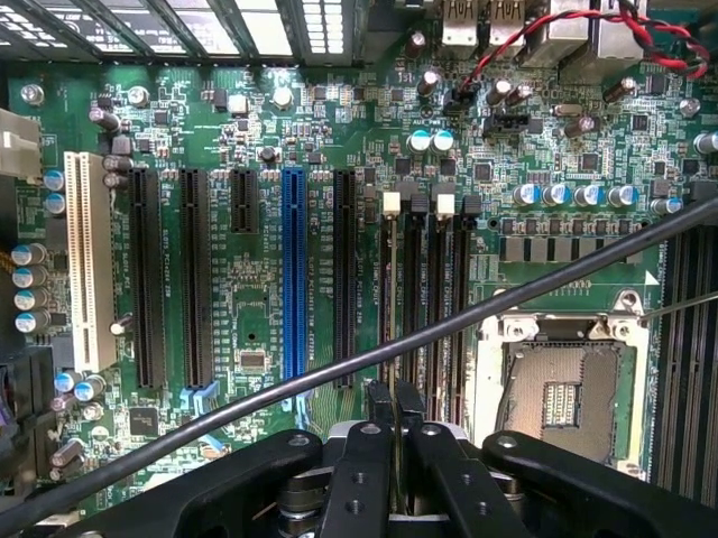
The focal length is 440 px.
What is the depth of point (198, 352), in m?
0.18
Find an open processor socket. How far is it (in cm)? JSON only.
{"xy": [561, 397], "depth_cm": 19.3}
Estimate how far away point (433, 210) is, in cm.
18.1
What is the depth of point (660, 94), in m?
0.18
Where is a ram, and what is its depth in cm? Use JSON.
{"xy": [388, 314], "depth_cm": 18.8}
